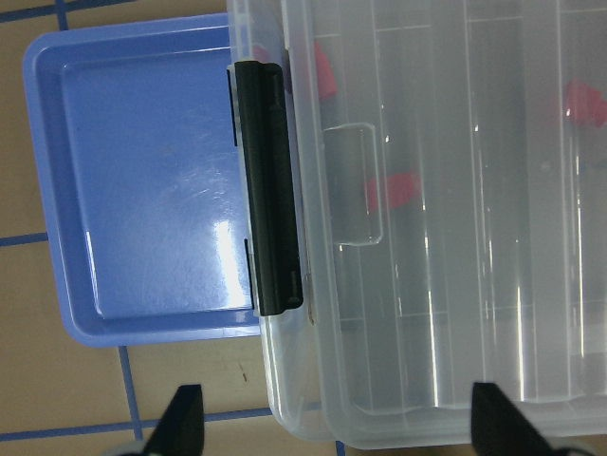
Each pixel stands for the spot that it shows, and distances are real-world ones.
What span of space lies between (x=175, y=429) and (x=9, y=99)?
1.673ft

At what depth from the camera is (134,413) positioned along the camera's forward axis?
1.708 ft

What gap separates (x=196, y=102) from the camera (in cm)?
47.4

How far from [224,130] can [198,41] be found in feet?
0.306

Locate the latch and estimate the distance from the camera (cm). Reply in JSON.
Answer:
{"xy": [270, 190], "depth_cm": 31.1}

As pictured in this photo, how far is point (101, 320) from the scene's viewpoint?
1.644 ft

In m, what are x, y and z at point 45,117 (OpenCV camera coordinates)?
(-0.277, -0.117, 0.464)

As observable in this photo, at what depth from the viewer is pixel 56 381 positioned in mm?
520

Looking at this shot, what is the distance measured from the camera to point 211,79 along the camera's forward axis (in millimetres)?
470

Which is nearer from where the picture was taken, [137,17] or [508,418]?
[508,418]

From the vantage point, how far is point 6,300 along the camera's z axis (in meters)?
0.511

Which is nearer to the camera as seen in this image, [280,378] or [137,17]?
[280,378]

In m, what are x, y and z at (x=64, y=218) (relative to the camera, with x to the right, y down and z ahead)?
(-0.264, -0.009, 0.474)

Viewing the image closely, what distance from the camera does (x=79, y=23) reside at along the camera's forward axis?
472 millimetres

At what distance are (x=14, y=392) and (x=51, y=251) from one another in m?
0.196

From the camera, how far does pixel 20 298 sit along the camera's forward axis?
51.0 centimetres

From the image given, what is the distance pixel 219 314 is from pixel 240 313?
24 millimetres

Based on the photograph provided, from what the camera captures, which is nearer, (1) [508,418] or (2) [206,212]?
(1) [508,418]
